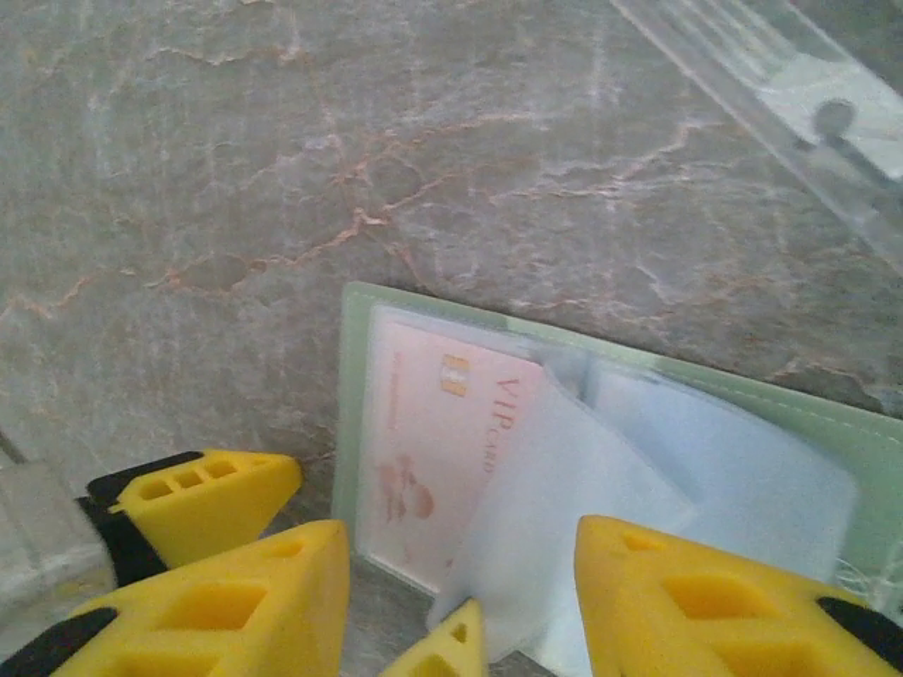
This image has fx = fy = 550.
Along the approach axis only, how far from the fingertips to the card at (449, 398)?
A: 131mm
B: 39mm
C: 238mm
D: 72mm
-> D: 72mm
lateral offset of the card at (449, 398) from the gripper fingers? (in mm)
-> left: 3mm
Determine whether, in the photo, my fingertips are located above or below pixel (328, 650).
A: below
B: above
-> B: above
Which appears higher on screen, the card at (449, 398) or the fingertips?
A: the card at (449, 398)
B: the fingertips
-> A: the card at (449, 398)
